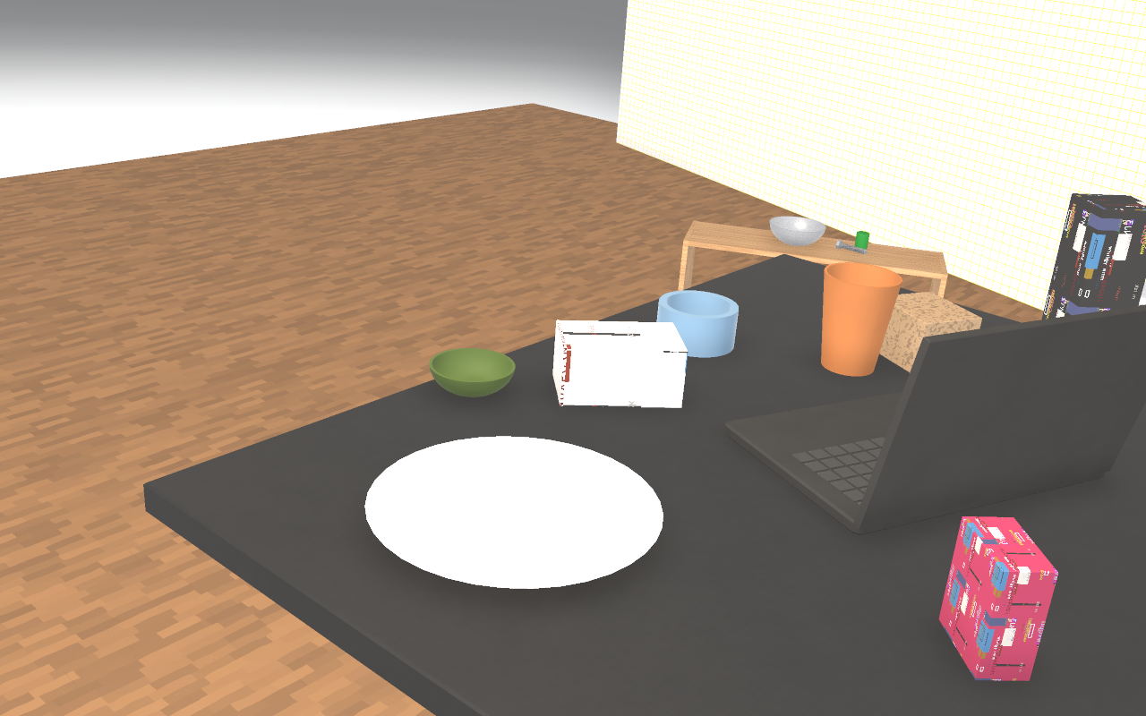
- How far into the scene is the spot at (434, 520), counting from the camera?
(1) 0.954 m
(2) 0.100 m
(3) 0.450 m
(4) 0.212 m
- (1)
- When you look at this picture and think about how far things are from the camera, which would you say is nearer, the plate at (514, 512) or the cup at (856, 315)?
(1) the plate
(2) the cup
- (1)
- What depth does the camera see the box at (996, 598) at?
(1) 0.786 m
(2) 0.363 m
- (1)
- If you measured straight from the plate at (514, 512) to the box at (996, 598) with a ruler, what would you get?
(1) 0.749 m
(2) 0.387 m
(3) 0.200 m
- (2)
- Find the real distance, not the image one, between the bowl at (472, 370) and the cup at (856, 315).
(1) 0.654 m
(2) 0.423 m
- (2)
